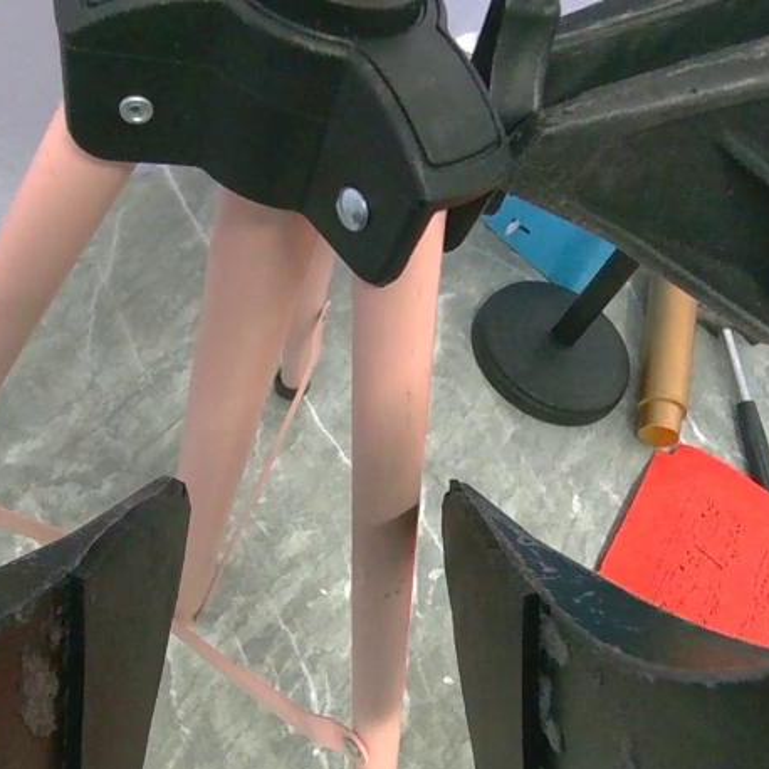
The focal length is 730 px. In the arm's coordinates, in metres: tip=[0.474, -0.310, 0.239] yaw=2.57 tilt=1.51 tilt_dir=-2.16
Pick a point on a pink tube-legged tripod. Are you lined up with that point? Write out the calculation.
Pink tube-legged tripod: at (272, 259)
Where the gripper would land if it went straight down: (312, 492)
Error right in the picture ~ -0.017 m
Error up in the picture ~ 0.026 m
Picture right, in the arm's axes = (cos(yaw), sin(yaw)) = (cos(2.57), sin(2.57)) = (-0.841, 0.541)
Picture up, in the arm's axes = (-sin(yaw), cos(yaw)) = (-0.541, -0.841)
Move = error right * picture right + error up * picture up = -0.017 * (-0.841, 0.541) + 0.026 * (-0.541, -0.841) = (0.000, -0.031) m
Goal = tip + move = (0.474, -0.310) + (0.000, -0.031) = (0.474, -0.341) m
Distance to move = sqrt(0.000**2 + (-0.031)**2) = 0.031 m
Lined up (within 0.02 m)? 0.031 >= 0.02, so no
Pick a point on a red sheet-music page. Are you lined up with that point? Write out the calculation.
Red sheet-music page: at (717, 553)
Where the gripper would land if it went straight down: (312, 492)
Error right in the picture ~ 0.288 m
Error up in the picture ~ 0.111 m (measured in the arm's xy plane; from this camera angle, the point appears below the landing spot)
Picture right, in the arm's axes = (cos(yaw), sin(yaw)) = (cos(2.57), sin(2.57)) = (-0.841, 0.541)
Picture up, in the arm's axes = (-sin(yaw), cos(yaw)) = (-0.541, -0.841)
Move = error right * picture right + error up * picture up = 0.288 * (-0.841, 0.541) + 0.111 * (-0.541, -0.841) = (-0.302, 0.062) m
Goal = tip + move = (0.474, -0.310) + (-0.302, 0.062) = (0.172, -0.248) m
Distance to move = sqrt((-0.302)**2 + 0.062**2) = 0.308 m
Lined up (within 0.02 m)? 0.308 >= 0.02, so no
